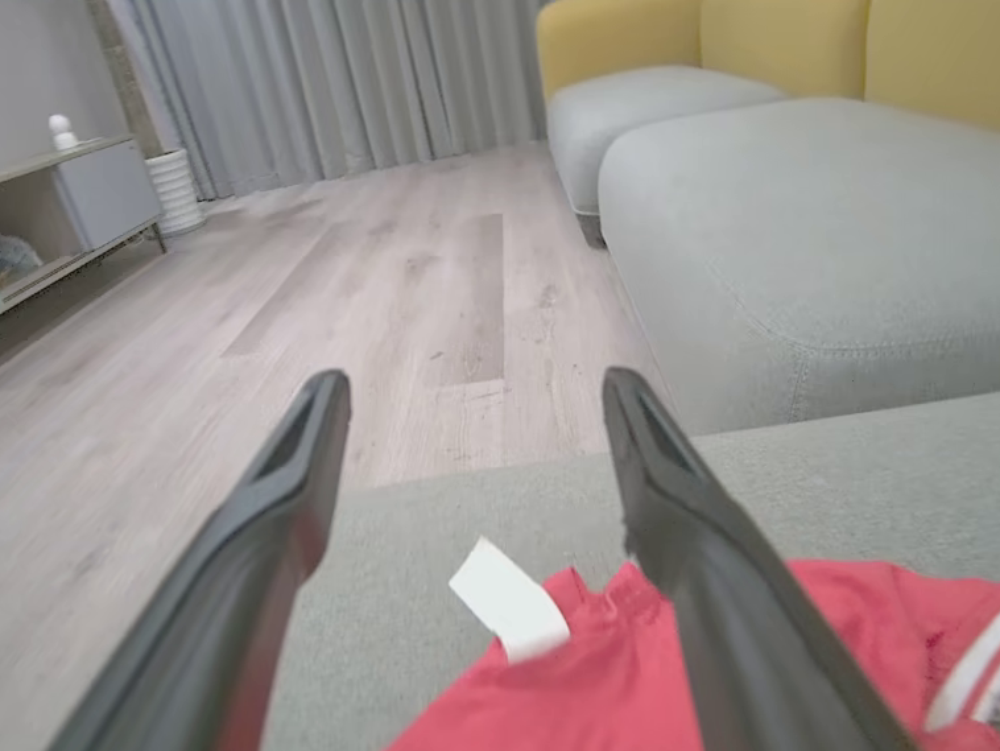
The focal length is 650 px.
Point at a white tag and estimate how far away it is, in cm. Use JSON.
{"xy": [508, 601], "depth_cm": 25.4}
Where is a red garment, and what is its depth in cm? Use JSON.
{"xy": [573, 716], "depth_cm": 21.8}
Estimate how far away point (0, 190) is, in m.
2.14
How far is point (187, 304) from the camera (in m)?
2.04
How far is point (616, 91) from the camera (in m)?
2.01
